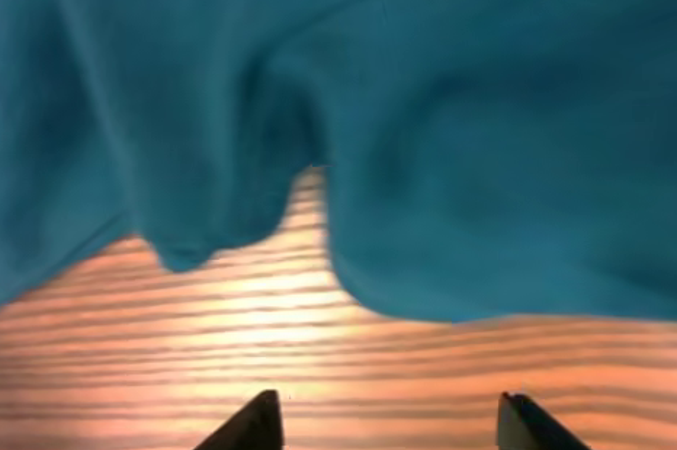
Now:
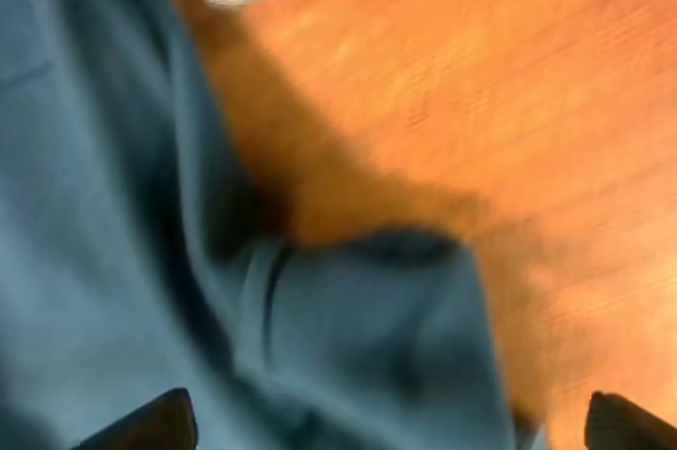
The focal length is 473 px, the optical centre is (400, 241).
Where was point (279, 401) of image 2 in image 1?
out of view
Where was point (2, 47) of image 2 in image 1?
out of view
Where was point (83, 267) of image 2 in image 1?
out of view
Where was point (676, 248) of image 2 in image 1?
out of view
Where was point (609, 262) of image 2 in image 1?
out of view
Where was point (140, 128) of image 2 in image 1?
out of view
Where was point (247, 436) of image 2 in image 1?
out of view
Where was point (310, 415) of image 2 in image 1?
out of view
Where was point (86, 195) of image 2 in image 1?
out of view
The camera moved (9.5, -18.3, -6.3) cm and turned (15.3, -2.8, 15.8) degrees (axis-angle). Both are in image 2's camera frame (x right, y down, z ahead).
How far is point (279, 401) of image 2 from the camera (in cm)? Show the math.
In image 1: out of view, so can't triangulate
Estimated depth ≈ 18.1 cm
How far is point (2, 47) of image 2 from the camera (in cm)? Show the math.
In image 1: out of view, so can't triangulate
Estimated depth ≈ 16.5 cm
